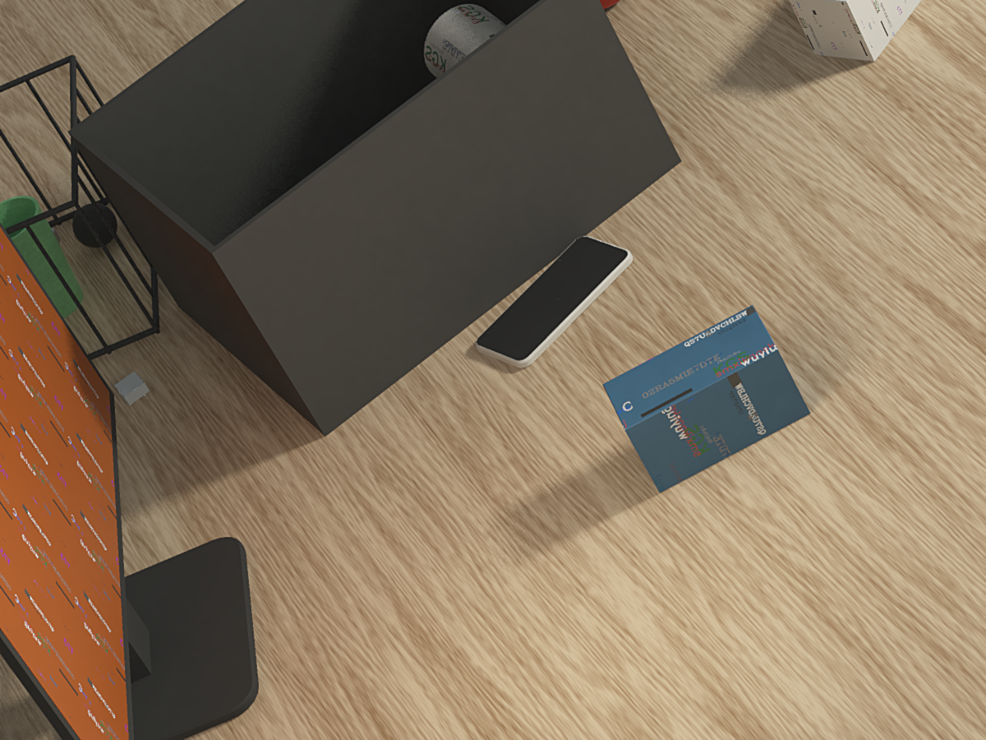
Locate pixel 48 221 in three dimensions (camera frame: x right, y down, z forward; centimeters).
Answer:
(-43.3, -14.4, 384.8)

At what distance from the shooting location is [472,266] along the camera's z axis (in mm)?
3418

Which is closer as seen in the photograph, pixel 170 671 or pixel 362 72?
pixel 170 671

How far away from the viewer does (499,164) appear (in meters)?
3.390

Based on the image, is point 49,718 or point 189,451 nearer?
point 49,718

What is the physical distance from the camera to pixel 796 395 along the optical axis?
3.152 metres

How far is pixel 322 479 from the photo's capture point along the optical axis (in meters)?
3.370

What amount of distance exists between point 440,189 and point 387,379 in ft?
0.576

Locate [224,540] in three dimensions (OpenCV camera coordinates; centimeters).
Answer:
(-22.7, 14.4, 334.8)

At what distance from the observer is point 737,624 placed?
9.919 ft

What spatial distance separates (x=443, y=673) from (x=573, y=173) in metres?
0.525

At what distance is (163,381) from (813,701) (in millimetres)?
870

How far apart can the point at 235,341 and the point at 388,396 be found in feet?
0.537

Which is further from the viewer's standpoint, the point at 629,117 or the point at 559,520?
the point at 629,117

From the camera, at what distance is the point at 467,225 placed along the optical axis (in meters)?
3.399

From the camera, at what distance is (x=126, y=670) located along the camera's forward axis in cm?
316.3

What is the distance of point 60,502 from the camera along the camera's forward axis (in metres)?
3.173
